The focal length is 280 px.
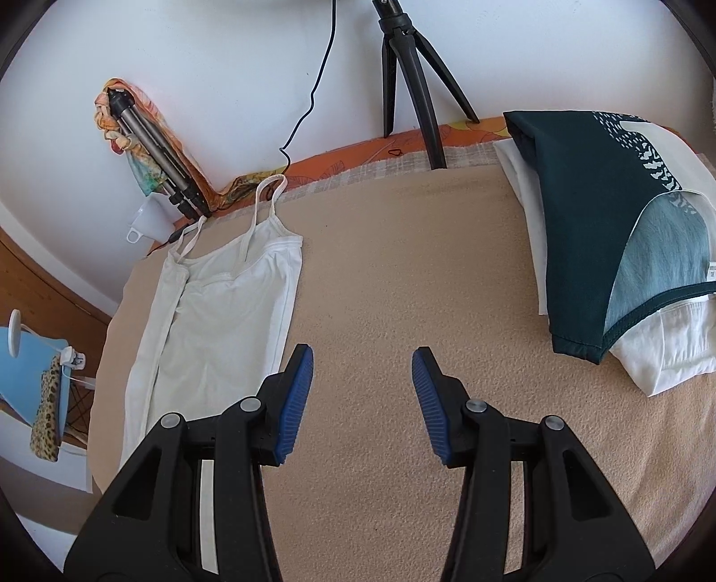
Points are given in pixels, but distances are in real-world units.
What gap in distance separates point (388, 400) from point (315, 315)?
9.4 cm

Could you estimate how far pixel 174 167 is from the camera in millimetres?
361

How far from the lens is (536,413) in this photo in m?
0.125

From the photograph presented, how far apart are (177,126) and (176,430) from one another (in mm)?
483

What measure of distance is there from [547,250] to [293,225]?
0.256m

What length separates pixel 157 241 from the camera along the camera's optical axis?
55.6 centimetres

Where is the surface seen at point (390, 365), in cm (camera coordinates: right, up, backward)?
(2.1, -5.7, -18.0)

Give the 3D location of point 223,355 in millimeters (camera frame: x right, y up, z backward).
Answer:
(-128, -69, -232)

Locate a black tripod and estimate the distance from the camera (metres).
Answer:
[412, 90], 0.222 metres

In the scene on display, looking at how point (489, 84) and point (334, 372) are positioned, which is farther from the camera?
point (489, 84)

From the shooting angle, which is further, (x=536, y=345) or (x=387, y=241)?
(x=387, y=241)

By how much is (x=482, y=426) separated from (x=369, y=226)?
0.212 m

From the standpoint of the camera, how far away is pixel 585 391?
116 mm

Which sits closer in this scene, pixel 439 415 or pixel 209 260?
pixel 439 415

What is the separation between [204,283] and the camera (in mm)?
312

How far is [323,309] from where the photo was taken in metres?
0.226

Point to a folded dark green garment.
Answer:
(595,215)

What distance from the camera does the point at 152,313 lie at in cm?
33.4

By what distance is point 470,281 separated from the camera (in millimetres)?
188
